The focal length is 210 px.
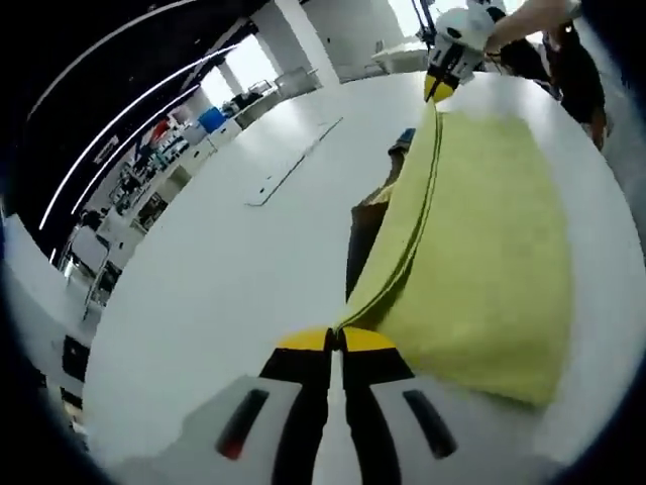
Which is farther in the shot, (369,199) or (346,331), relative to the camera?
(369,199)

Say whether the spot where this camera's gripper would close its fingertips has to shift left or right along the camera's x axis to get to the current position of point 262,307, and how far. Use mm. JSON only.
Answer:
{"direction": "left", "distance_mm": 65}

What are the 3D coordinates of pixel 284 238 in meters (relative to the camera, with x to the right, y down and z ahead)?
(-0.056, 0.002, 0.239)

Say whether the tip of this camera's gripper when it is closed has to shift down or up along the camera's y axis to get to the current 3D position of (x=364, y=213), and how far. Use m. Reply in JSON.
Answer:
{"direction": "up", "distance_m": 0.073}

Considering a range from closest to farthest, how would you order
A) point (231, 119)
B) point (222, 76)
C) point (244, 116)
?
point (231, 119) → point (244, 116) → point (222, 76)

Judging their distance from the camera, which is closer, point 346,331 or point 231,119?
point 346,331

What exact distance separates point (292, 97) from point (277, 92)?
0.785 feet

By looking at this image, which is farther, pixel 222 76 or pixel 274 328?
pixel 222 76

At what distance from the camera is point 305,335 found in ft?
0.311

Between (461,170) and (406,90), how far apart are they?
0.416 metres

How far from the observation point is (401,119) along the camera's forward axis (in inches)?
13.22

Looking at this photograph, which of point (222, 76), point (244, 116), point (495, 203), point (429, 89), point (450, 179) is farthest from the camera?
point (222, 76)

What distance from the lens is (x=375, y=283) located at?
143mm

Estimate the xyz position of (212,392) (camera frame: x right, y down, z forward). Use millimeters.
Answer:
(-117, 150, 139)

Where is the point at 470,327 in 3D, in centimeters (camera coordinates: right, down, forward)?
(9.0, 5.9, 10.9)

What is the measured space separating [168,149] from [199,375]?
20.266ft

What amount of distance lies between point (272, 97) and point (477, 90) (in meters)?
2.722

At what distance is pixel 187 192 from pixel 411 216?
69.1 centimetres

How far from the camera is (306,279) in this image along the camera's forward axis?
7.59 inches

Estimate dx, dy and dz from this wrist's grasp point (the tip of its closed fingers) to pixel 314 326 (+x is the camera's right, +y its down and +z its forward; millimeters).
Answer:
(-13, 21, 36)

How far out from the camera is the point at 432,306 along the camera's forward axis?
12.9 centimetres

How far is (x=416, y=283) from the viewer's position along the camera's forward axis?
0.144m

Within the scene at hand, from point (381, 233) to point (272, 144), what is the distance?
435mm

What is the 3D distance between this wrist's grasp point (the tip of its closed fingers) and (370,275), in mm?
45

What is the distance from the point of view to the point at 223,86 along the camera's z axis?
4.402 m

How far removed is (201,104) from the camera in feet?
15.652

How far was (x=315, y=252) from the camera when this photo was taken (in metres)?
0.210
